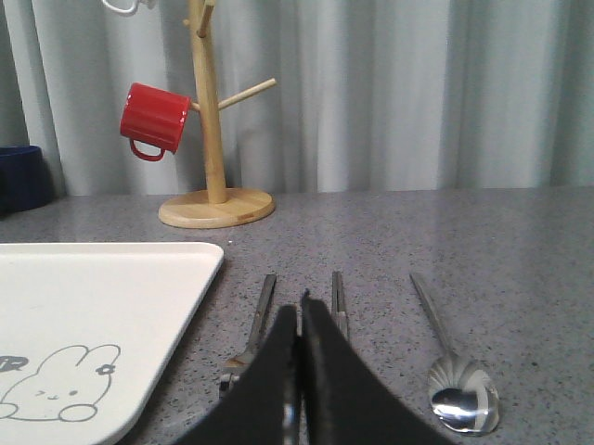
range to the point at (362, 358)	29 cm
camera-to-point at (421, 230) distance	51 cm
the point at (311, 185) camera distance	69 cm
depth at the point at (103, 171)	71 cm
